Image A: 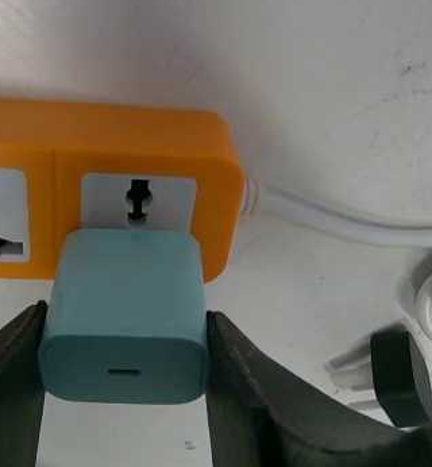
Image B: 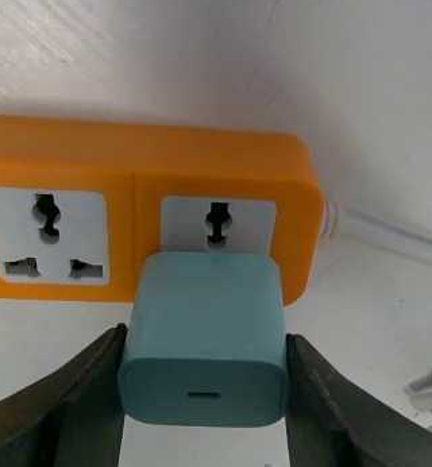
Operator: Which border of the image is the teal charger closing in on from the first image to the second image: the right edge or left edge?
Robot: right edge
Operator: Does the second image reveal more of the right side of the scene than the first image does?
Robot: no
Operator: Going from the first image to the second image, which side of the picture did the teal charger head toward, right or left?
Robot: right
